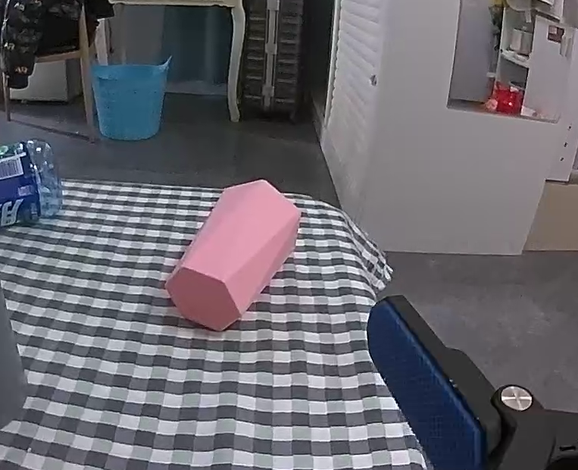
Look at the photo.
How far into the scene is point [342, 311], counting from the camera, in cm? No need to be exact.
around 33 centimetres
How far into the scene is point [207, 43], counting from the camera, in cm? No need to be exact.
around 241 centimetres
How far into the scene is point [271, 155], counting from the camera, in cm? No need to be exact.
around 195 centimetres
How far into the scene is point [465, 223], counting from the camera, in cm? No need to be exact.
around 135 centimetres
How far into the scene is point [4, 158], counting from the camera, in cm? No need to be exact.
around 33 centimetres
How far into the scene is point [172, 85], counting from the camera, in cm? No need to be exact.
around 254 centimetres
